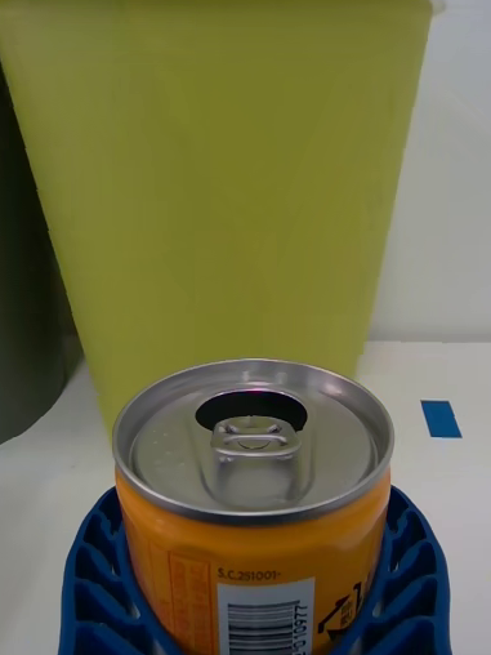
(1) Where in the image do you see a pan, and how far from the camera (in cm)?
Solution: I can't see the pan here.
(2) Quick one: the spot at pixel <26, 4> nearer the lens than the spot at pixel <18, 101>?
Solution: Yes.
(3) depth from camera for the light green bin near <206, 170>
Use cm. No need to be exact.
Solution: About 18cm.
